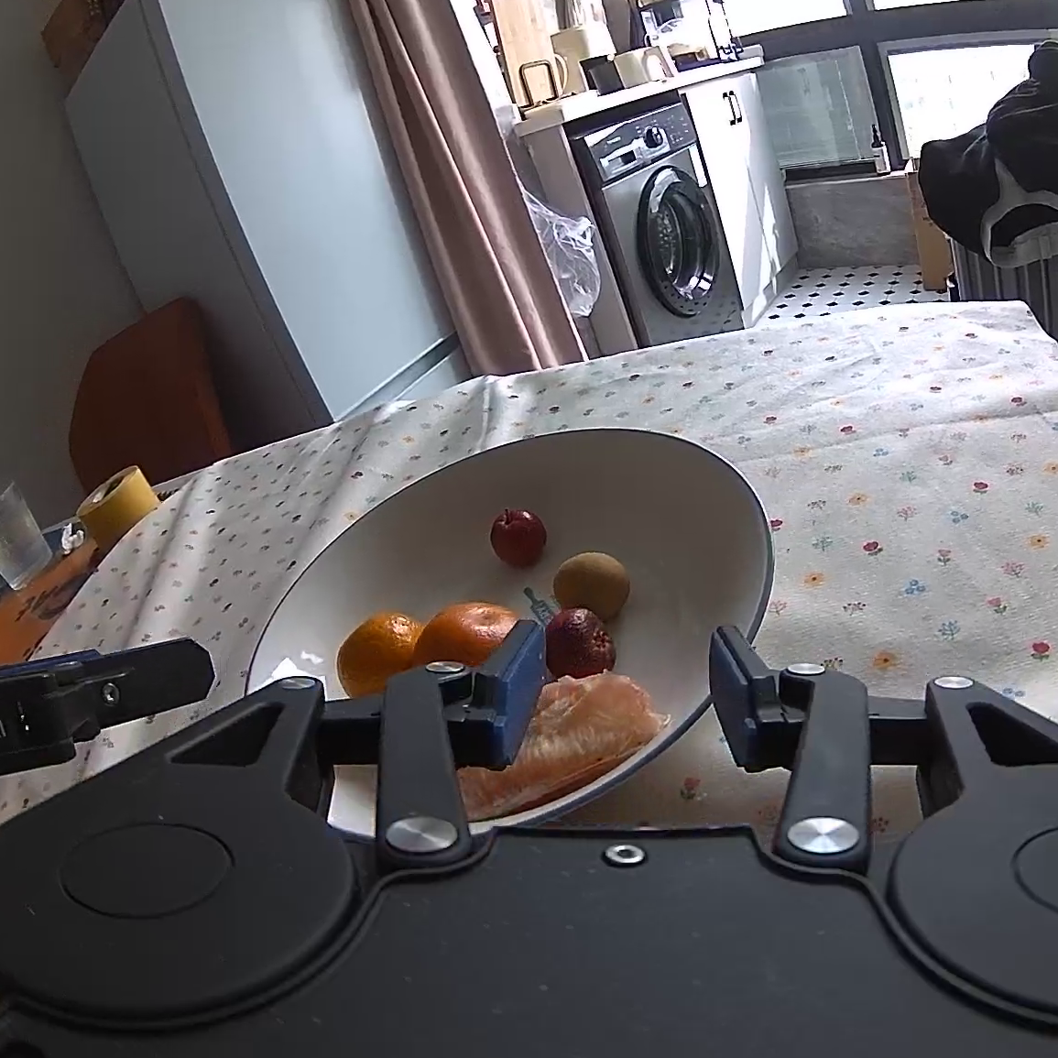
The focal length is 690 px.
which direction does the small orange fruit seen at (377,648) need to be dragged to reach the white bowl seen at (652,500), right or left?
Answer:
right
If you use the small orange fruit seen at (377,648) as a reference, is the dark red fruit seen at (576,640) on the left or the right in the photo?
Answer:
right
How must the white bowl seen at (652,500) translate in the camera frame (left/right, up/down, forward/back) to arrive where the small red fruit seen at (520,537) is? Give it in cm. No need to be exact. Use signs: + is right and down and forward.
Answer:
[-6, 2, 1]
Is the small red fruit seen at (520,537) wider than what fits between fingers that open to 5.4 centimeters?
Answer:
No.
